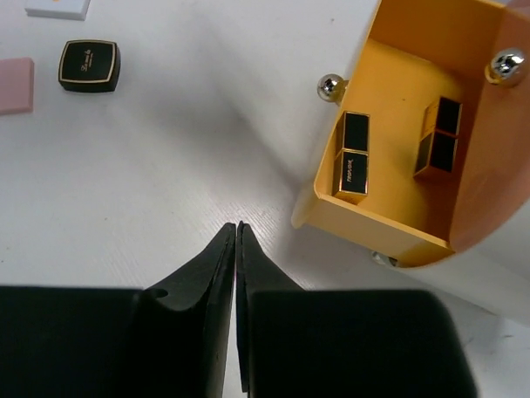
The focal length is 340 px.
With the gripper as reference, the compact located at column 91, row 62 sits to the left.
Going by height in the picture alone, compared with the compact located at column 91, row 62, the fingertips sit lower.
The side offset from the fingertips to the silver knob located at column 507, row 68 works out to 15.7 cm to the right.
